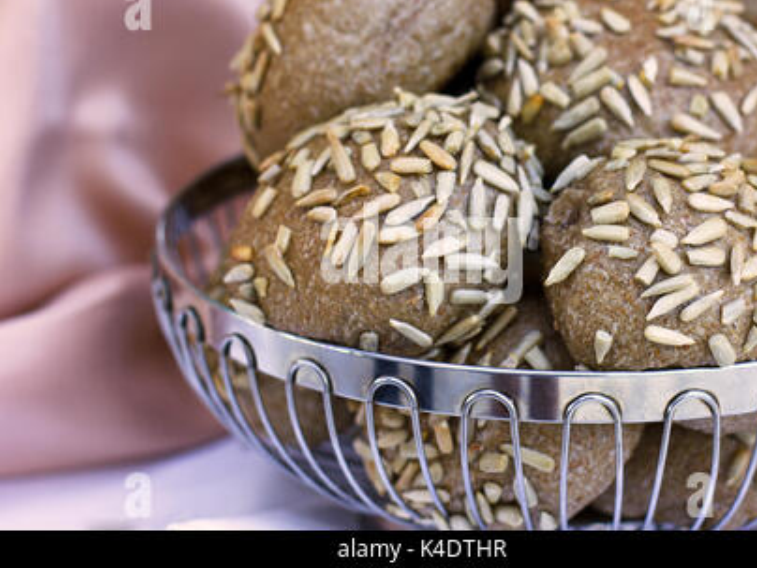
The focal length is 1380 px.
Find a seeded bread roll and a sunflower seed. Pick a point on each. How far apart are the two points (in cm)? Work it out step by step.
Seeded bread roll: at (388, 227), depth ≈ 30.4 cm
Sunflower seed: at (471, 261), depth ≈ 30.3 cm
Gap in the image plane ≈ 2.0 cm
Depth gap = 30.4 − 30.3 = 0.1 cm
Distance = √(gap in the image plane² + depth gap²) = √(2.0² + 0.1²) = 2.0 cm
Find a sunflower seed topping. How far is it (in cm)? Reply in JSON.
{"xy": [667, 336], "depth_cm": 29.4}
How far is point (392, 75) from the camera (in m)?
0.343
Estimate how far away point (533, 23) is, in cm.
35.2
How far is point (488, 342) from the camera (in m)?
0.315
